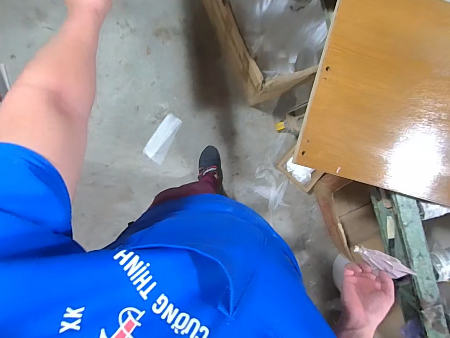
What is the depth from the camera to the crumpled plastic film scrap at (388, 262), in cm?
51.0
